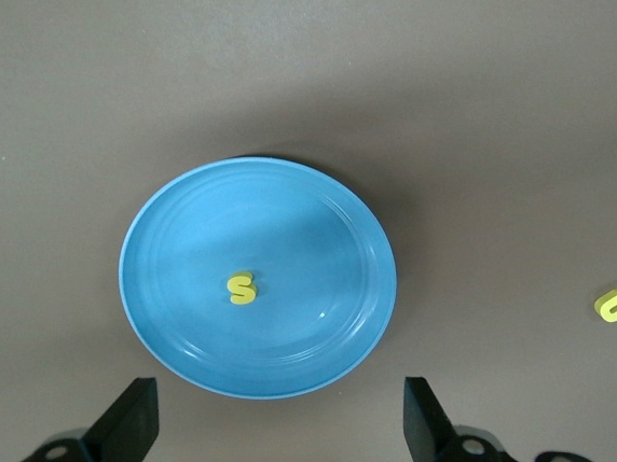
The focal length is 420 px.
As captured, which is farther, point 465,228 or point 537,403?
point 537,403

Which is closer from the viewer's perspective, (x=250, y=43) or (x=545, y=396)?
(x=250, y=43)

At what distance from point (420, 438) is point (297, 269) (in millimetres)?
194

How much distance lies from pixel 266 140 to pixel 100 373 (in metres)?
0.246

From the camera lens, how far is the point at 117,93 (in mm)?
270

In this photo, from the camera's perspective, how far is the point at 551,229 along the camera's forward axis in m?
0.314

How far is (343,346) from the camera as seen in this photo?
0.329 m

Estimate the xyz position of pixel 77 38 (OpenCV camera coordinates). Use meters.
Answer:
(-0.144, -0.120, 0.257)

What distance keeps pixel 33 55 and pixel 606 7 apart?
0.360m

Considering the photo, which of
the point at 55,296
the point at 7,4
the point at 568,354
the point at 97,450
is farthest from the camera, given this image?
the point at 568,354

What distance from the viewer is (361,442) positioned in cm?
39.0

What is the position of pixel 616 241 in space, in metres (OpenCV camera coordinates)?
(0.237, 0.008, 0.319)

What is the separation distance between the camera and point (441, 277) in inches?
12.86

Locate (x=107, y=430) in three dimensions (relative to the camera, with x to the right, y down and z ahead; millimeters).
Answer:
(-56, 56, 116)

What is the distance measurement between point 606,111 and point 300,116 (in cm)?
20.9

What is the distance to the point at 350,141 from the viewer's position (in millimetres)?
285

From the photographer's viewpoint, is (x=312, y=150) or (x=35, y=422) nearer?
(x=312, y=150)

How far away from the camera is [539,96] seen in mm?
277

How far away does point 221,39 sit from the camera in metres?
0.259

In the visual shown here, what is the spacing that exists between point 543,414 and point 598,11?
0.333 m

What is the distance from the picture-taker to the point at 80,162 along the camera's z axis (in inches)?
11.27

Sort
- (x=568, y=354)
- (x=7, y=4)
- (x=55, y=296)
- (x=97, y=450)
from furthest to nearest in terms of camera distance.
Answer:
(x=568, y=354) > (x=55, y=296) > (x=7, y=4) > (x=97, y=450)

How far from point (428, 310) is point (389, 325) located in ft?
0.110
